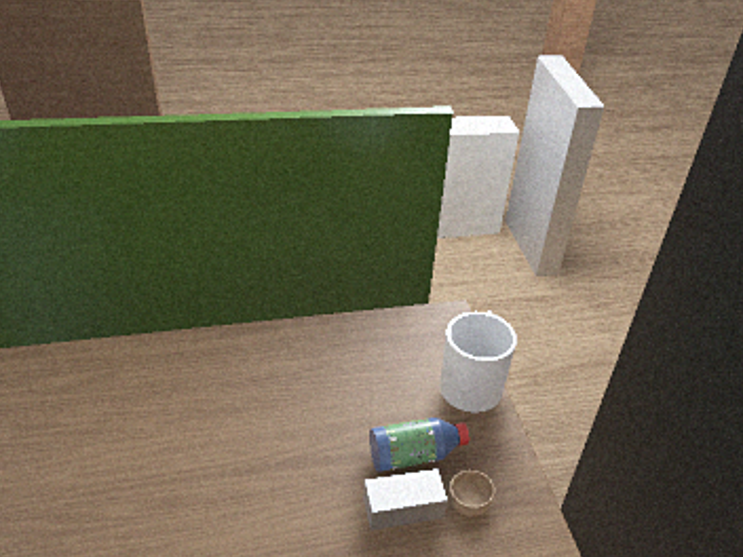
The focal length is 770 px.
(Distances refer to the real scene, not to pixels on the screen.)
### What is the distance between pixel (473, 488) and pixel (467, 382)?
14.8 centimeters.

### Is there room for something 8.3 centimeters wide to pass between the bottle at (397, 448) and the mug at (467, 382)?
No.

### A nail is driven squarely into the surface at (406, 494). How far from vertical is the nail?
1°.

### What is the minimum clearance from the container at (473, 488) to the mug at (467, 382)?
12.0 centimeters.

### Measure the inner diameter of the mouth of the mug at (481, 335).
8.8 centimeters.

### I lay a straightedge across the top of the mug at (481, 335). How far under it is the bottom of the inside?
10.1 centimeters.

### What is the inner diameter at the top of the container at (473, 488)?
5.3 centimeters.

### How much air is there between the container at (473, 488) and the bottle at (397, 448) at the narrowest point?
3.0 centimeters.

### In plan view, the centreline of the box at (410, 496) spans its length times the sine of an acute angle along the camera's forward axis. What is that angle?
11°.

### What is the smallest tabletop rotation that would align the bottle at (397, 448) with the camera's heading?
74°.

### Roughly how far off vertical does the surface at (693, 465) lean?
0°.

